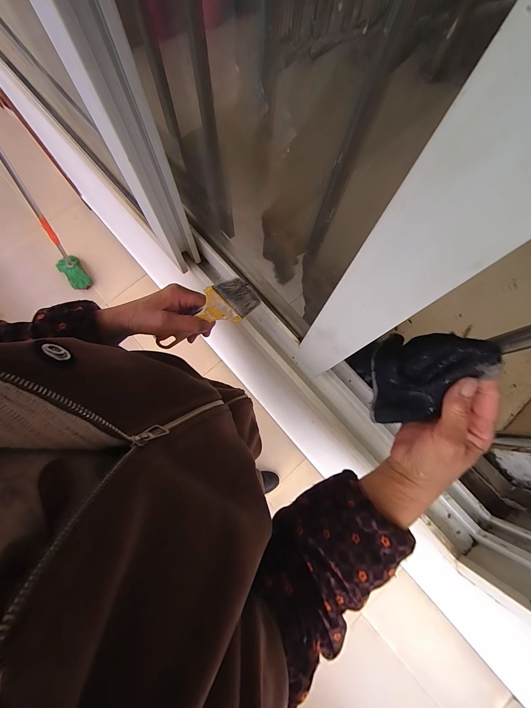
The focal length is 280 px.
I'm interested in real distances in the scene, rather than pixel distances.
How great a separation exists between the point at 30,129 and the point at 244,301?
1.44 m

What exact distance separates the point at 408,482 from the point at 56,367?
0.32 metres

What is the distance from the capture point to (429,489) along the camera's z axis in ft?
0.88

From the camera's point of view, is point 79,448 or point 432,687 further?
point 432,687

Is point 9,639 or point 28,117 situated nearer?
point 9,639

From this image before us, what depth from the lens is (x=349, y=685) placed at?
1.35 meters

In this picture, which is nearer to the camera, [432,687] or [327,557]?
[327,557]

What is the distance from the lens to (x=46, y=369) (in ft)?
0.64

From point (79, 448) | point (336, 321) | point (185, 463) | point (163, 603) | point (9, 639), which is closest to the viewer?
point (9, 639)

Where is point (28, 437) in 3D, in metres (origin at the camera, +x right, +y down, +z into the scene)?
(-0.127, 0.045, 0.147)

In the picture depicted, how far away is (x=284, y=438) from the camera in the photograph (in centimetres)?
127.5

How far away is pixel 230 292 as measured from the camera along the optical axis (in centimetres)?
33.8

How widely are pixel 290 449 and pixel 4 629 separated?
1227 millimetres

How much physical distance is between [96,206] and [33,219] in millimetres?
493

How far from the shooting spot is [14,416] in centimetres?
14.2

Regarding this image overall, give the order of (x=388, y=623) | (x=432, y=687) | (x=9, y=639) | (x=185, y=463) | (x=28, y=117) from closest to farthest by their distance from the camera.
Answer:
(x=9, y=639) < (x=185, y=463) < (x=28, y=117) < (x=432, y=687) < (x=388, y=623)

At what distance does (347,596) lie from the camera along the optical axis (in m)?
0.27

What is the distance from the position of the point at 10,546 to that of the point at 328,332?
0.827ft

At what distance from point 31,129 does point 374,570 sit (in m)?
1.71

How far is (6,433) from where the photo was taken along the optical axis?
140mm

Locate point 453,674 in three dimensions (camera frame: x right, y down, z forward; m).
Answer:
(0.787, 1.346, 1.190)

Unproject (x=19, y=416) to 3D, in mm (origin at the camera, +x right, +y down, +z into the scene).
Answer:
(-129, 33, 144)

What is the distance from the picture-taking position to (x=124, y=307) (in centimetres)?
36.0
